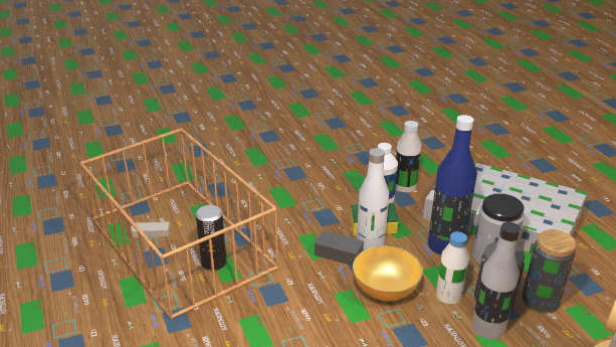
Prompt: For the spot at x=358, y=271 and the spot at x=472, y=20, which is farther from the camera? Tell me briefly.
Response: The spot at x=472, y=20 sits farther back.

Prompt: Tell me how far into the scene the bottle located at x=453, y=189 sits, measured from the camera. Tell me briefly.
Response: Its depth is about 134 cm.

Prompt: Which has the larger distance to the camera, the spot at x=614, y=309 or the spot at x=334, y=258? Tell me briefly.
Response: The spot at x=334, y=258 is deeper.

